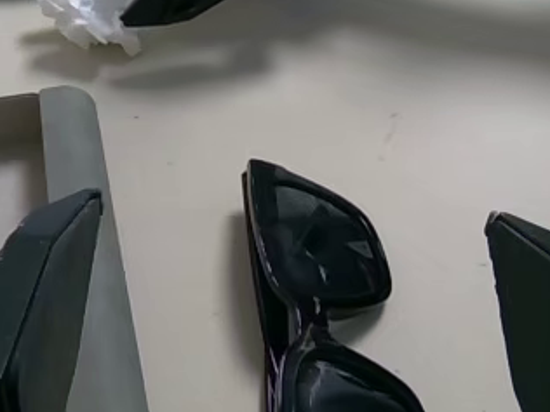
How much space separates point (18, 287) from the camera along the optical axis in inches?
3.59

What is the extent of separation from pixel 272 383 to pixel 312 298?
3.0 cm

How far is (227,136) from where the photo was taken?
11.83 inches

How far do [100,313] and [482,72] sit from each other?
0.741ft

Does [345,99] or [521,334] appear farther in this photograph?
[345,99]

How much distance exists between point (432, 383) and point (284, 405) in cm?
5.7

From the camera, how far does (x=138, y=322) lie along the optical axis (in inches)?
9.30

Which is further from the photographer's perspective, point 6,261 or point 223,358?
point 223,358

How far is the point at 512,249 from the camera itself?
11.8 cm

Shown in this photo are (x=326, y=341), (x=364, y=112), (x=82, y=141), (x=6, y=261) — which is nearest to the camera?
(x=6, y=261)

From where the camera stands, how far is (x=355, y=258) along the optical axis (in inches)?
9.73

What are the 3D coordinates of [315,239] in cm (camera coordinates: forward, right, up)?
(24.5, 1.4, -1.2)

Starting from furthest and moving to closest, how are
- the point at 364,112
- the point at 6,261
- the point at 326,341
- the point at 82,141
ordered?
1. the point at 364,112
2. the point at 82,141
3. the point at 326,341
4. the point at 6,261

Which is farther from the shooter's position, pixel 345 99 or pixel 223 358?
pixel 345 99

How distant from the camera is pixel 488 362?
0.771ft

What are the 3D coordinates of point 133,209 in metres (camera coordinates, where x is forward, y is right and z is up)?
(0.270, -0.056, -0.001)

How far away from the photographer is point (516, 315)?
0.12 metres

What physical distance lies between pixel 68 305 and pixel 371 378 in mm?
131

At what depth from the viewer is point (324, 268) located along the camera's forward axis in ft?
0.78

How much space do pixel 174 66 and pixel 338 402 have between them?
0.622 ft

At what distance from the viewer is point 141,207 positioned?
0.27 meters

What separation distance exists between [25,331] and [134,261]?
169mm

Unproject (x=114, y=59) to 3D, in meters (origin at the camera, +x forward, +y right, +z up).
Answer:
(0.331, -0.079, 0.072)
